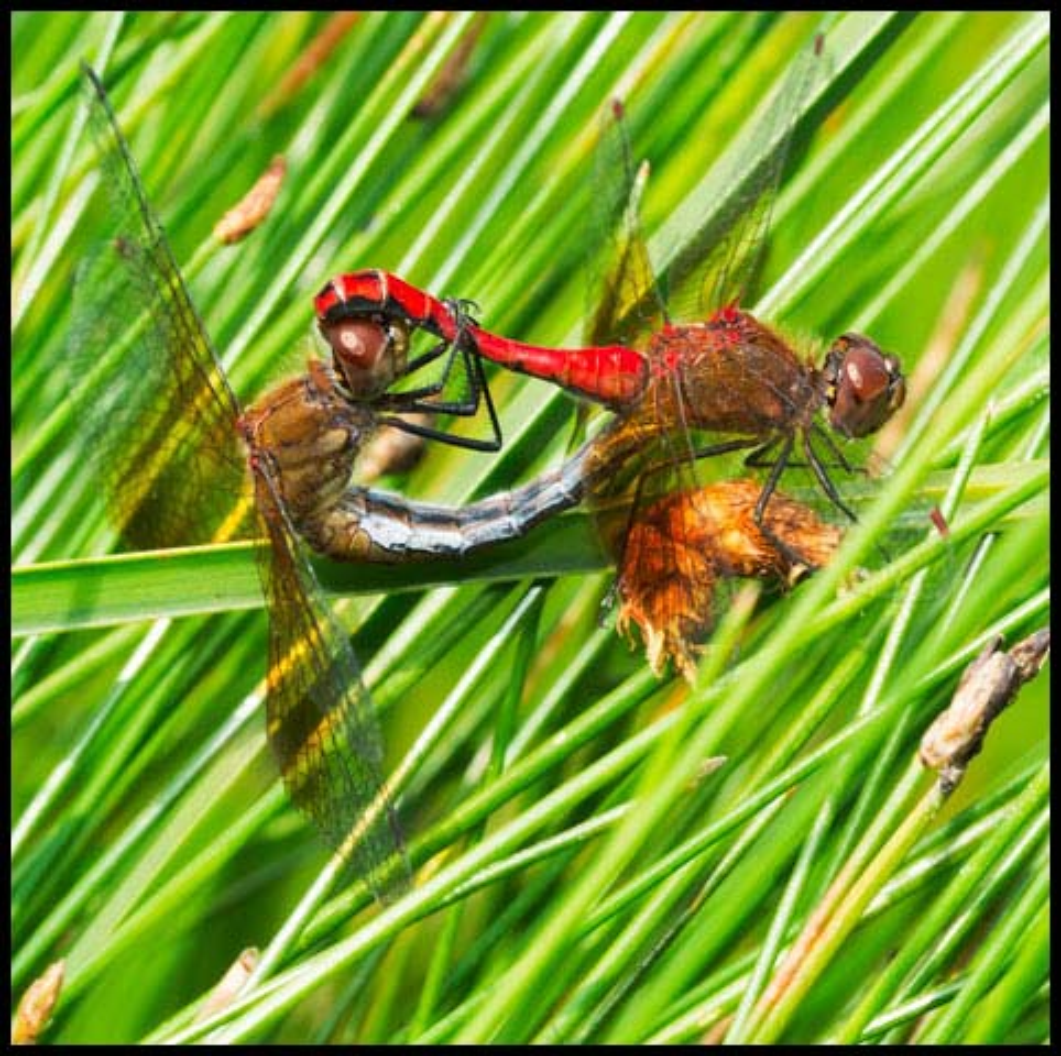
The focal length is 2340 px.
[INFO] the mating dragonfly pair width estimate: 5.1 cm
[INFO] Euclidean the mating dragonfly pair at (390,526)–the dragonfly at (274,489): 0.8 cm
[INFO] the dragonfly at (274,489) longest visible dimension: 5.7 cm
